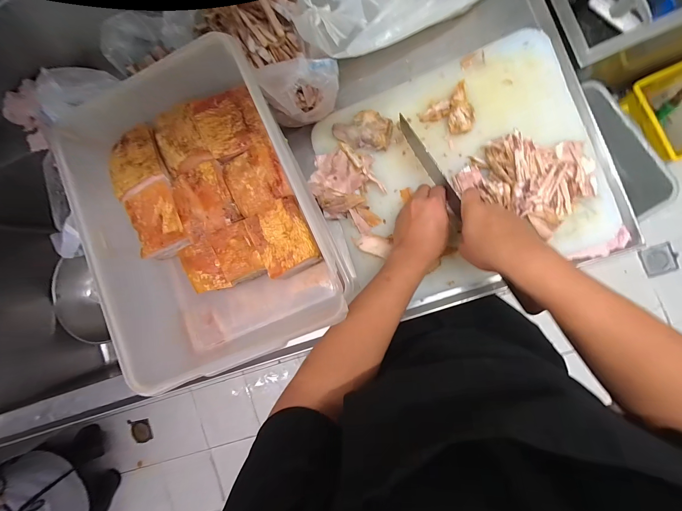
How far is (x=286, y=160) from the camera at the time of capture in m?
0.326

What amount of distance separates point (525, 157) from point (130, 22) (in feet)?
2.287

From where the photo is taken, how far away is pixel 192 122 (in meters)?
0.384

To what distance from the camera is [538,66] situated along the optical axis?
441mm

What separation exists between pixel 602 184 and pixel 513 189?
0.126 m

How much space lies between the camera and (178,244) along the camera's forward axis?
0.404 metres

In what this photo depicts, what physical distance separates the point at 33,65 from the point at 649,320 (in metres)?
1.000

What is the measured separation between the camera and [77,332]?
92.3 centimetres

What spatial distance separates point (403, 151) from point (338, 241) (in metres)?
0.186

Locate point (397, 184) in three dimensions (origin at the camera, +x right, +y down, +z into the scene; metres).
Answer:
(0.094, -0.118, 0.485)

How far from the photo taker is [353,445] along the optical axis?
20.2 cm

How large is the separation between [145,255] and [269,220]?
0.186 meters

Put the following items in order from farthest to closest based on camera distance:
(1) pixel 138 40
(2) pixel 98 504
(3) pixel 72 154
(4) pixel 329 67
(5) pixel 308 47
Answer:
(2) pixel 98 504
(1) pixel 138 40
(5) pixel 308 47
(3) pixel 72 154
(4) pixel 329 67

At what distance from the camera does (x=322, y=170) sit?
48.9cm

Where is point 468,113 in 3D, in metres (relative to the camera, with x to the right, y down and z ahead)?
(0.197, -0.219, 0.452)

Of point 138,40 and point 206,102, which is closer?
point 206,102

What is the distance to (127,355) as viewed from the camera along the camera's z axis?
32.5 cm

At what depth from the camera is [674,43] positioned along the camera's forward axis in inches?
32.35

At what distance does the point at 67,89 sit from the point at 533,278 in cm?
78.8

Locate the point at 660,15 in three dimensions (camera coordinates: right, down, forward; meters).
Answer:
(0.810, -0.609, 0.742)

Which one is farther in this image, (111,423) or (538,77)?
(111,423)

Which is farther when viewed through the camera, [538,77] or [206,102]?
[538,77]

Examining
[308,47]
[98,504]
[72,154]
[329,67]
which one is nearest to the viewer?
[329,67]
